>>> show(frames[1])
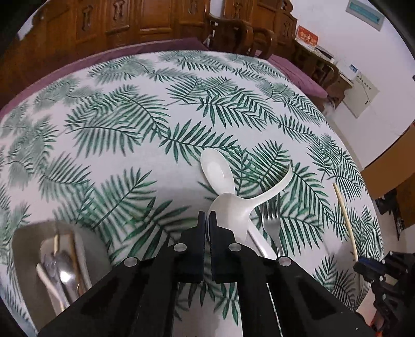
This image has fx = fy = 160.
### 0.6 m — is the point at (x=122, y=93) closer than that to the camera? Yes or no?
yes

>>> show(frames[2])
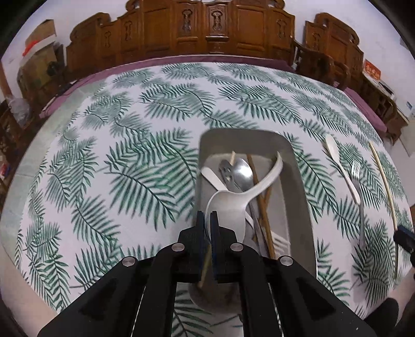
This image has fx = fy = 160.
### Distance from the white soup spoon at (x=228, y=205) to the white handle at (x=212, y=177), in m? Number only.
0.056

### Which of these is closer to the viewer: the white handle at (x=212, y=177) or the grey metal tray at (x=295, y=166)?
grey metal tray

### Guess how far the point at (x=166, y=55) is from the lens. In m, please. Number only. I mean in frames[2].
0.934

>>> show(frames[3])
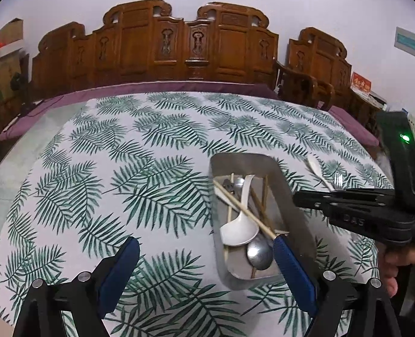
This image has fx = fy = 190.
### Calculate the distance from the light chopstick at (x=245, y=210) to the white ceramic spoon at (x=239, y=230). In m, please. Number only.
0.036

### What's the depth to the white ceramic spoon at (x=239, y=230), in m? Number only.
0.243

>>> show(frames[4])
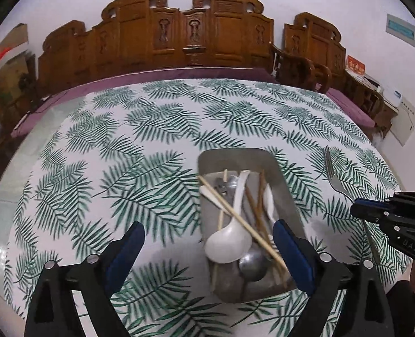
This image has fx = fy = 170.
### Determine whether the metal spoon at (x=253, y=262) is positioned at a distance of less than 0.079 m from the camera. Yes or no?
no

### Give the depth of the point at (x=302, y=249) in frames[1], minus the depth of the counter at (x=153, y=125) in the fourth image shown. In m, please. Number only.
-0.227

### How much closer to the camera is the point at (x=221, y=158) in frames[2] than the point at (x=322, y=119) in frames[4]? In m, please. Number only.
0.230

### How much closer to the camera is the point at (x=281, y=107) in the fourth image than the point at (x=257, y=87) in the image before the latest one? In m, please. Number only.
0.736

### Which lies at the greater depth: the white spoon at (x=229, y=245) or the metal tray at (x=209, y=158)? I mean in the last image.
metal tray

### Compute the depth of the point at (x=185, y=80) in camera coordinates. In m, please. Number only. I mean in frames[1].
0.290

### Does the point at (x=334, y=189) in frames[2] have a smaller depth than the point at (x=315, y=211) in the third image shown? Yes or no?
yes

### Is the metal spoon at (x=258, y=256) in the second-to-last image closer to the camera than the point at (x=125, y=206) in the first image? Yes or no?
no

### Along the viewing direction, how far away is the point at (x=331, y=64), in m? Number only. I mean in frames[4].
1.055

